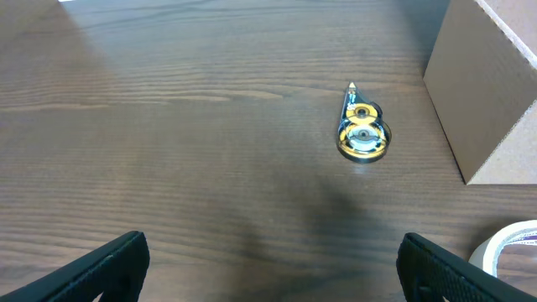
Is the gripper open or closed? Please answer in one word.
Open
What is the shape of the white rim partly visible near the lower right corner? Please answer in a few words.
Curved, like a ring
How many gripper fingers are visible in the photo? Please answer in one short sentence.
Two gripper fingers are visible.
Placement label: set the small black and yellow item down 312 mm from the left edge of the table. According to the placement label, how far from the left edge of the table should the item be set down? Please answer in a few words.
312 mm
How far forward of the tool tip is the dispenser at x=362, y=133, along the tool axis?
15.7 centimeters.
